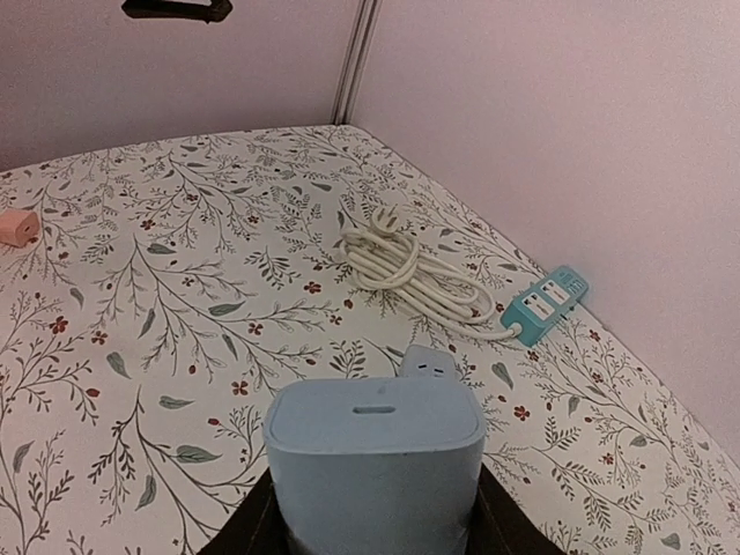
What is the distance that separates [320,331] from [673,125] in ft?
1.48

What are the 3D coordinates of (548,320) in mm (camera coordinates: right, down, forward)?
(191, 50, 396)

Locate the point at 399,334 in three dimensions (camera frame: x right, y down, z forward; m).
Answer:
(0.027, 0.057, 0.374)

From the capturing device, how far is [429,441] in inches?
2.56

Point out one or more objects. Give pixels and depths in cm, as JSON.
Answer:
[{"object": "strip", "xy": [428, 364], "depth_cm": 31.8}, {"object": "plug", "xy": [376, 457], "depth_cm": 6.2}]

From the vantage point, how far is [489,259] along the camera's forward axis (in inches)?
20.30

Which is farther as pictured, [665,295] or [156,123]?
[156,123]

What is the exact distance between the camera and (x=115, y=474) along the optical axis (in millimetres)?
204

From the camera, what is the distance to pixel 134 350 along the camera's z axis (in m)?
0.28

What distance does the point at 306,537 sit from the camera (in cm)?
6.7

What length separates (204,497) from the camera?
21.5 centimetres

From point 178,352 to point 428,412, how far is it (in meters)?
0.28

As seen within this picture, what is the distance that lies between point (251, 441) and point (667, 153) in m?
0.51

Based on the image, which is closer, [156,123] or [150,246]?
[150,246]

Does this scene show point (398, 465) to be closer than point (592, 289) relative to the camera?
Yes

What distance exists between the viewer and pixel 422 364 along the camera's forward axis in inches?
12.46

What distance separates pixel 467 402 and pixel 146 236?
0.41m

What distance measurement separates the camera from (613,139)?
1.331 feet
